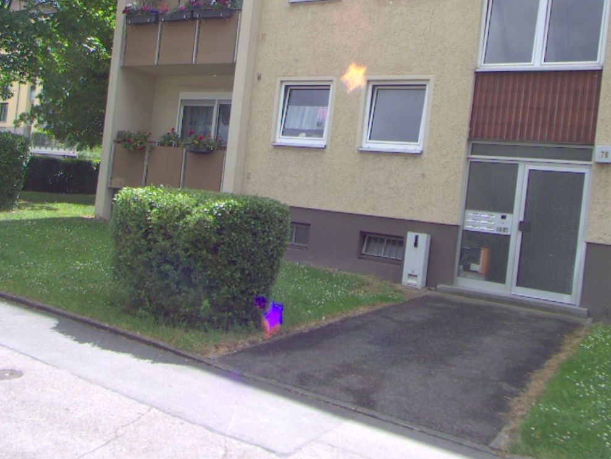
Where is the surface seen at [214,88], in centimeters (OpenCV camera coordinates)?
(-216, -320, 1424)

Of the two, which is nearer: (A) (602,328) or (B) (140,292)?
(B) (140,292)

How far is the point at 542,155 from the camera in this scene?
9.76 m

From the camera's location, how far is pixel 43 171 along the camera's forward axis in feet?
80.4

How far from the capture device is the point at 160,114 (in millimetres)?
15087

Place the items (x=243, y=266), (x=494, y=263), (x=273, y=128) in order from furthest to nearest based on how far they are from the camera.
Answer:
(x=273, y=128) → (x=494, y=263) → (x=243, y=266)

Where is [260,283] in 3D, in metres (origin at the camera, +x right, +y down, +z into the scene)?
(-0.44, 0.50, 5.87)

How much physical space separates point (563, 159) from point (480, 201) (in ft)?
4.63

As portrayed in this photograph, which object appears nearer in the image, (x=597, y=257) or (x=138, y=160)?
(x=597, y=257)

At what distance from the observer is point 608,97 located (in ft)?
30.0

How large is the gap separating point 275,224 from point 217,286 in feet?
2.56

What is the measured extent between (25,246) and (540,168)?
27.4ft

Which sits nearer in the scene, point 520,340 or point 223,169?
point 520,340

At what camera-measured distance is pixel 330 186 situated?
11449 millimetres

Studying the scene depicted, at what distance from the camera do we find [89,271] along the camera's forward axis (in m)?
8.09

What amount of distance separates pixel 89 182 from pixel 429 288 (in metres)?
20.3

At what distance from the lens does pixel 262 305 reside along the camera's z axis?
6.18 m

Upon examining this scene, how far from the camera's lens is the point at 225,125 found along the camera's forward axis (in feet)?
47.4

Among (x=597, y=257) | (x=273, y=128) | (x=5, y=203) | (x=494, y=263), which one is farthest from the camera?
(x=5, y=203)

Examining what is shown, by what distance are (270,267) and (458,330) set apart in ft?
8.50

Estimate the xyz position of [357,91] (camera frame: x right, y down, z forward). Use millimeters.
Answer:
(953, -2454, 11198)

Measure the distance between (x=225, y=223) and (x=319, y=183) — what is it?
6161mm

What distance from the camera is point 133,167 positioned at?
13.8 metres
